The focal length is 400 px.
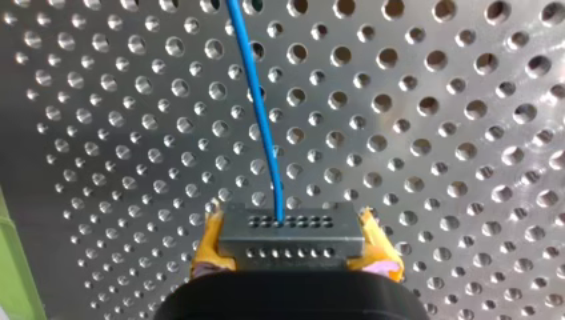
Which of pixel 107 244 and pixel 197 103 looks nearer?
pixel 197 103

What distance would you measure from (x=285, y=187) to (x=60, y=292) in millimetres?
207

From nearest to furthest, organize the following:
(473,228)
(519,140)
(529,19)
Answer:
1. (529,19)
2. (519,140)
3. (473,228)

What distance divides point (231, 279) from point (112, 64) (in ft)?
0.54

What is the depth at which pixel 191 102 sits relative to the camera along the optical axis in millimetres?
206

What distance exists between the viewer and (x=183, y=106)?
20.8 cm

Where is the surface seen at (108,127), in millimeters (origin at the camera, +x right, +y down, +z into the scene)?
(-98, -24, 224)

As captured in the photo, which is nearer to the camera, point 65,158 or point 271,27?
point 271,27

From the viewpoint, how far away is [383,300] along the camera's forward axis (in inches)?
3.06

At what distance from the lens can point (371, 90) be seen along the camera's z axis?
184mm

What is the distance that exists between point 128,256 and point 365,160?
172 mm

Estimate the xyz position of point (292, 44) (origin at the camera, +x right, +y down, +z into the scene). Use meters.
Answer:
(0.004, -0.057, 0.182)

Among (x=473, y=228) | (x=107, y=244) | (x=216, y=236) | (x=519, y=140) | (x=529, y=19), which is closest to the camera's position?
(x=216, y=236)

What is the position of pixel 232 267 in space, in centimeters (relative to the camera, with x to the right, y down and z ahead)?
(-1.5, 2.8, 11.6)

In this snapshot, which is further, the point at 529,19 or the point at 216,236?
the point at 529,19

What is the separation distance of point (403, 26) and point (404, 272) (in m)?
0.13

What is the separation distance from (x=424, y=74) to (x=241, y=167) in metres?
0.10

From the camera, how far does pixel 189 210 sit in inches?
9.43

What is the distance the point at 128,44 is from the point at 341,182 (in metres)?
0.13

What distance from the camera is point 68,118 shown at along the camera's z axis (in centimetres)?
22.7

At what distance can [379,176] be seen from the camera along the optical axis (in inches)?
8.05

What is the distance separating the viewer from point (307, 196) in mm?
217

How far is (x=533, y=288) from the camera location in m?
0.21
